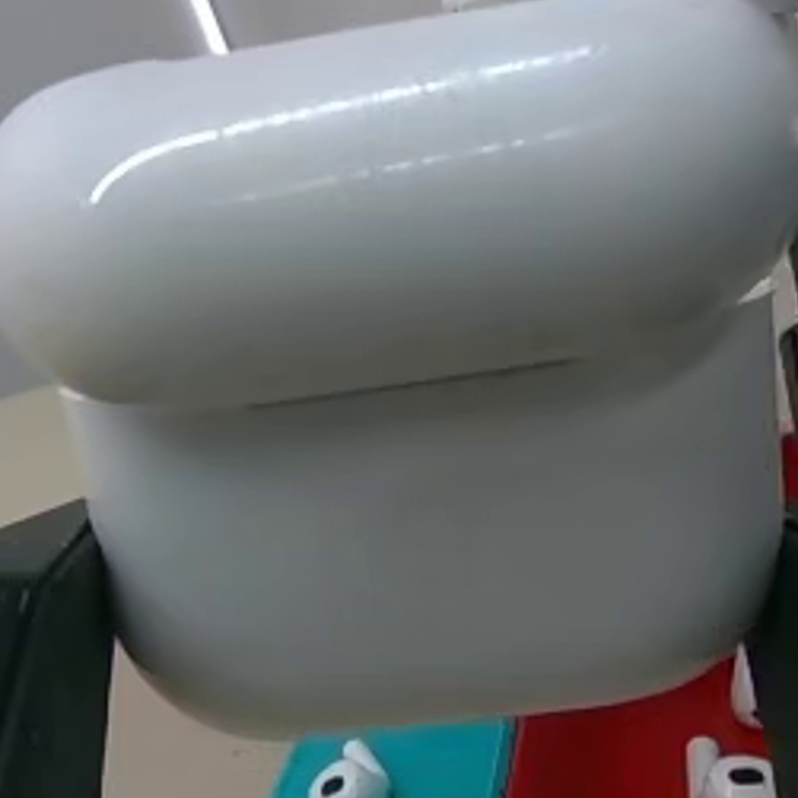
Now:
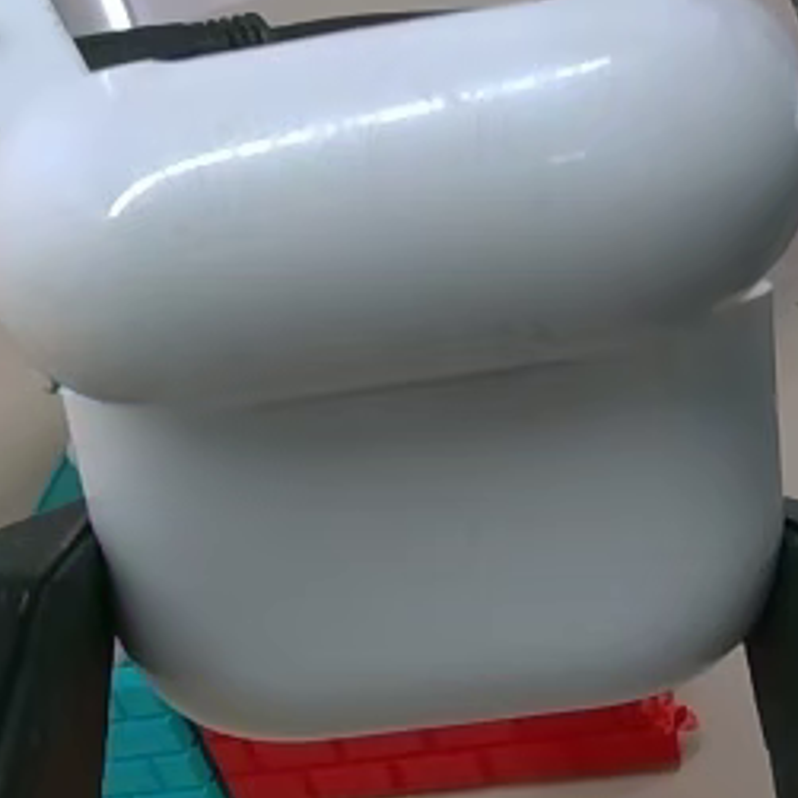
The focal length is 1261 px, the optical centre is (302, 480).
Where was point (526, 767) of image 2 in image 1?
out of view
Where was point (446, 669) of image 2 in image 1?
moved
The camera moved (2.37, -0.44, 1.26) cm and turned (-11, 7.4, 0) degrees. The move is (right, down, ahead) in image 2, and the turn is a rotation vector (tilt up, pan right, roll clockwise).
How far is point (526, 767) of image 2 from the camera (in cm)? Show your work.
In image 1: out of view, so can't triangulate
Depth ≈ 18.7 cm
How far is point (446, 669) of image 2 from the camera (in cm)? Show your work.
In image 1: it moved, so can't triangulate
Depth ≈ 9.0 cm
